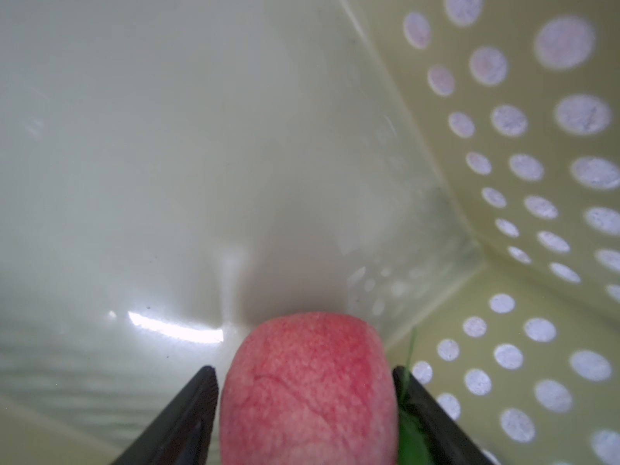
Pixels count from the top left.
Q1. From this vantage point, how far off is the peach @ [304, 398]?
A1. Approximately 7.0 cm

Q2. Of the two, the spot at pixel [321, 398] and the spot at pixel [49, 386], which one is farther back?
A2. The spot at pixel [49, 386]

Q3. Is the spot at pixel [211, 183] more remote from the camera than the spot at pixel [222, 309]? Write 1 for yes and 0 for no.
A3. 0

